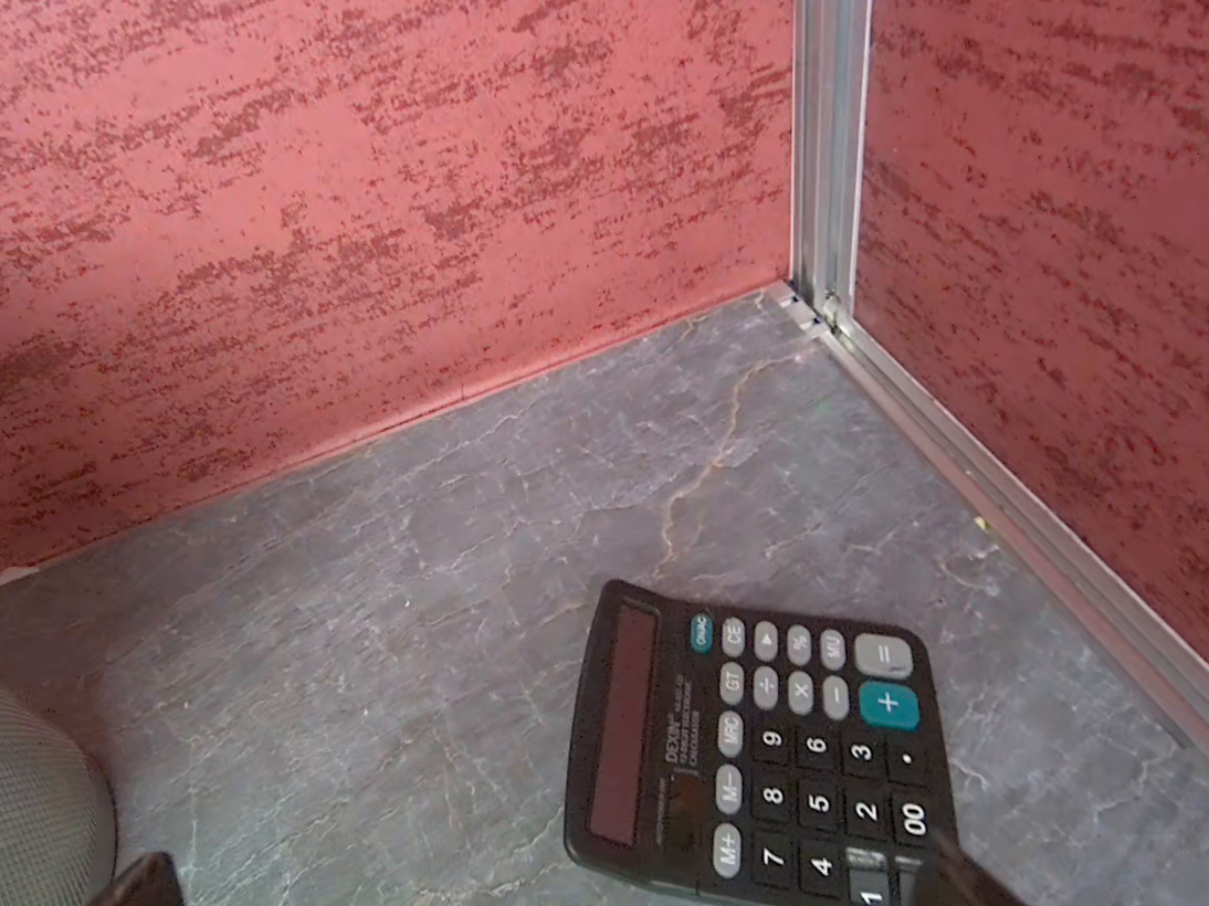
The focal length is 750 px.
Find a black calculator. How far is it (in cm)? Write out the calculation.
Position in the image: (758, 785)
Opposite edges: (573, 728), (950, 789)
Size in the image = sqrt((950 - 573)^2 + (789 - 728)^2) = 382 px
Actual size: about 14.6 cm
Depth = focal length * actual size / size in the image = 750 * 14.6 / 382 = 28.7 cm
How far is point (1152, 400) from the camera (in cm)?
33.2
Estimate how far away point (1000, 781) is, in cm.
29.4
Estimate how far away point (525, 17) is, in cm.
41.1
